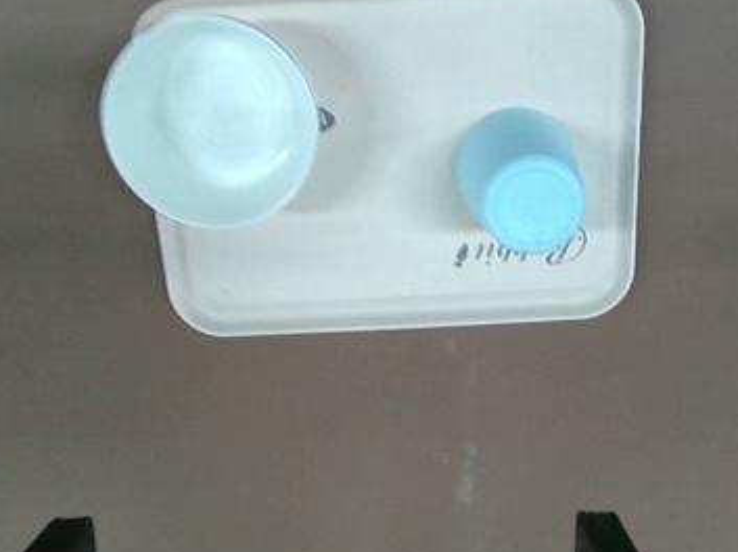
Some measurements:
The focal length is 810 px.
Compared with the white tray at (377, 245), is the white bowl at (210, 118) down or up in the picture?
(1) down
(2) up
(2)
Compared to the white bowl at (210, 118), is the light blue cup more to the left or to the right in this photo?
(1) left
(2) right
(2)
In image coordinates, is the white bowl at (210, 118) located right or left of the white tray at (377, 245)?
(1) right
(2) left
(2)
